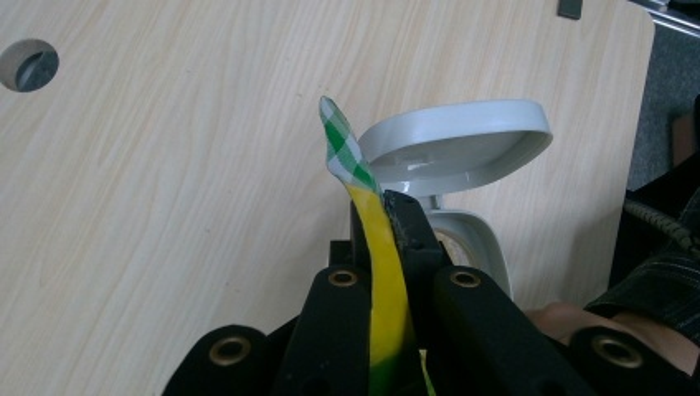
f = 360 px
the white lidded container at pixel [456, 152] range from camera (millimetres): 153
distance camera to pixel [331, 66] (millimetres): 312
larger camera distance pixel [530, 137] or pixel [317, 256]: pixel [317, 256]
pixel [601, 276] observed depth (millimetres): 288
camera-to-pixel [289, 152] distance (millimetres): 296
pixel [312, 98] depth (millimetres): 306
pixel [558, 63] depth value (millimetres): 323
